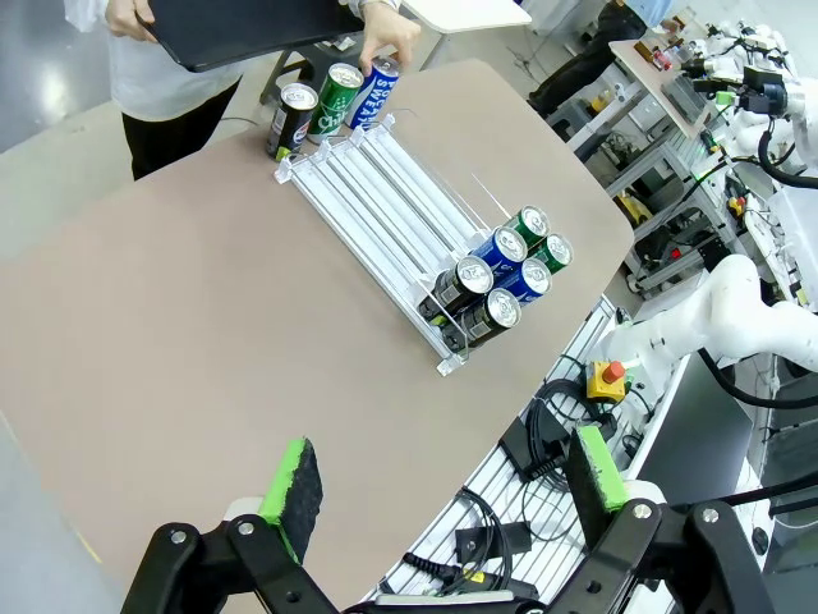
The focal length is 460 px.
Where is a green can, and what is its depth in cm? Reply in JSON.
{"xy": [345, 79], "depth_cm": 59.0}
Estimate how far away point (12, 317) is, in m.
0.404
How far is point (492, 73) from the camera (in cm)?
103.0
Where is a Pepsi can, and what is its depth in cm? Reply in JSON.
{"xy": [504, 250], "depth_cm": 60.7}
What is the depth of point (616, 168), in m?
2.847
